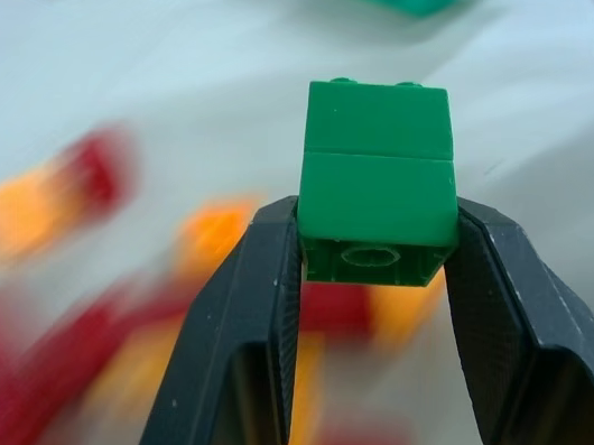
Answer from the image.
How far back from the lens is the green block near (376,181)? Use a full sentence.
Seen from the camera, the green block near (376,181) lies at a depth of 9.4 centimetres.

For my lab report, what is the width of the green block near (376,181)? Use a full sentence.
In reality, the green block near (376,181) is 3.3 centimetres wide.

